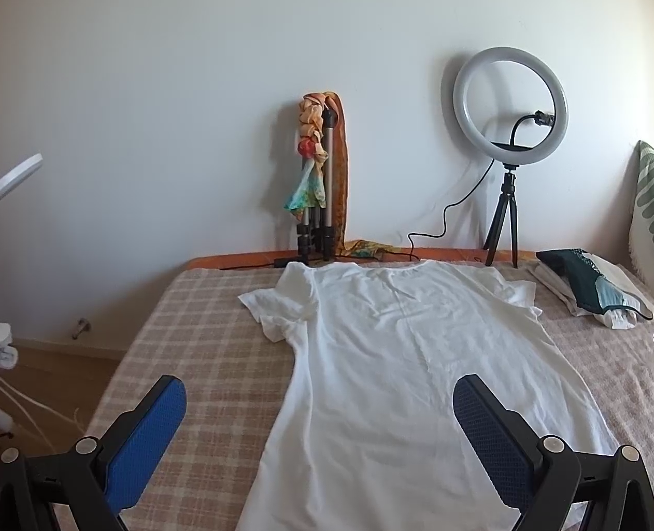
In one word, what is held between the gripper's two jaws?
Nothing
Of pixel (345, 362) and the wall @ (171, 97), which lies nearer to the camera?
pixel (345, 362)
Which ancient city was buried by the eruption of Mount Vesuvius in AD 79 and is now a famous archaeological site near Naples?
The Roman city of Pompeii was buried by the eruption.
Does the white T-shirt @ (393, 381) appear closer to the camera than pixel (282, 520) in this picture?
nope
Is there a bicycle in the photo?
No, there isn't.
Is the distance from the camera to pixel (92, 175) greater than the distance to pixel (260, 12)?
yep
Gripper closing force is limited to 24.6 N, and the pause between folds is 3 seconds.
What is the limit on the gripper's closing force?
24.6 N
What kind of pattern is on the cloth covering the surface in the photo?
A checked plaid pattern
